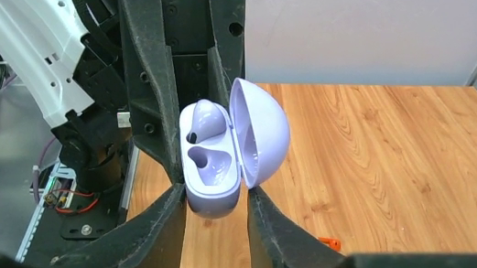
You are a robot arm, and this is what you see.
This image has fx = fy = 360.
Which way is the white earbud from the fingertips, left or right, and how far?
left by 2 millimetres
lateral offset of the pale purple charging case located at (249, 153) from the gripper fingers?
right by 13 millimetres
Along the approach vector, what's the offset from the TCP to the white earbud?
12 millimetres
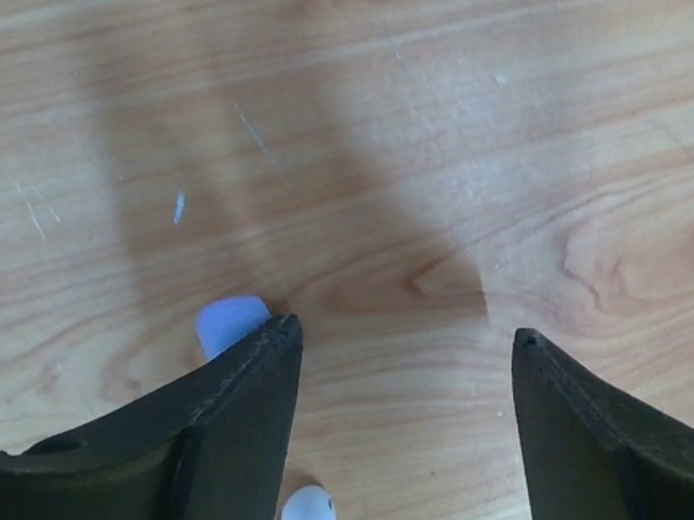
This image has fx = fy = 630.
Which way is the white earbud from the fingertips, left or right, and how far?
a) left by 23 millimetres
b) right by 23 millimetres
a) left by 23 millimetres
